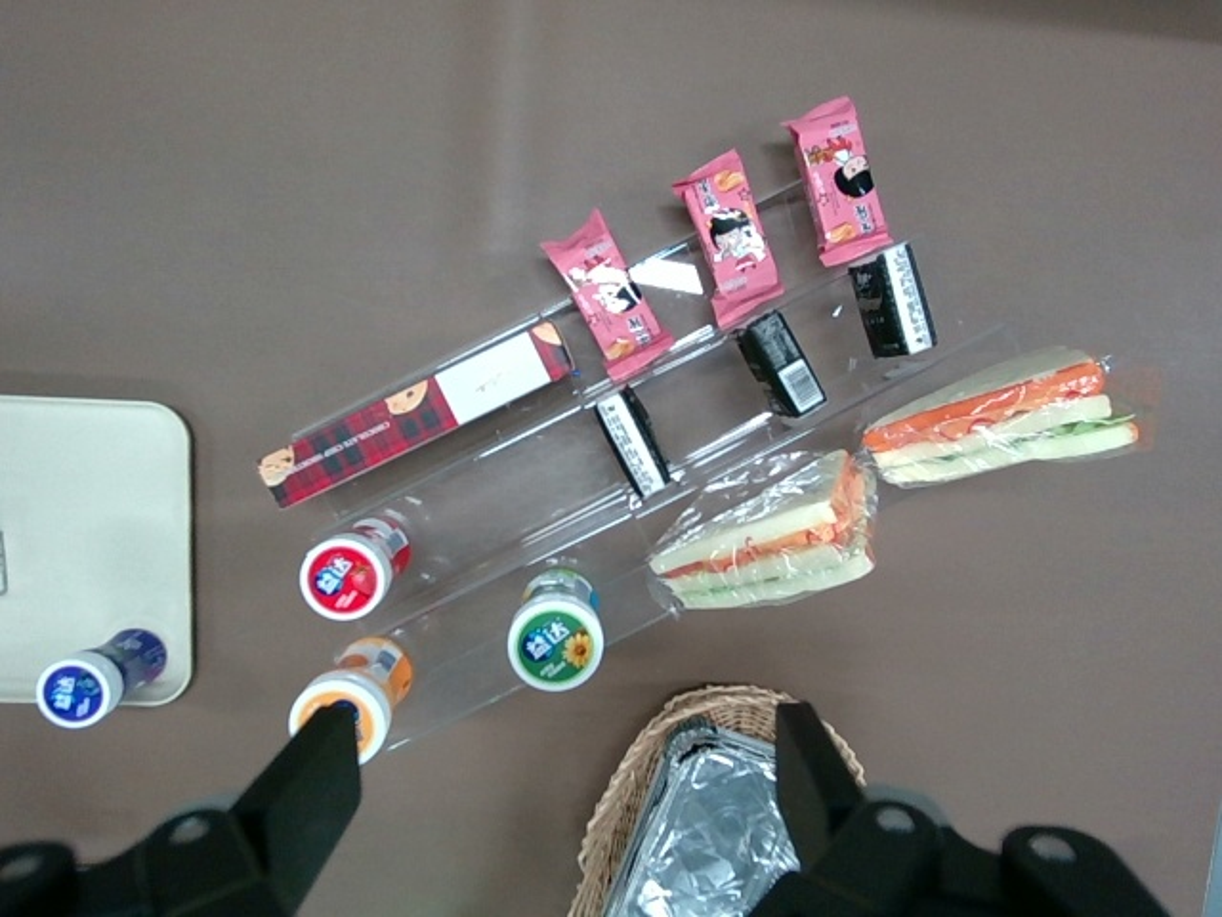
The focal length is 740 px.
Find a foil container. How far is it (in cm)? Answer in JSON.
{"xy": [711, 849], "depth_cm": 62.6}
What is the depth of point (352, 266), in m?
0.625
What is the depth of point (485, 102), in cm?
61.7
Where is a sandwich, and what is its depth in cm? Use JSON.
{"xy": [1037, 405], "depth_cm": 42.4}
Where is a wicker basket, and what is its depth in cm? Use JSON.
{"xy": [739, 707], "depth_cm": 63.5}
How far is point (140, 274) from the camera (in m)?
0.619
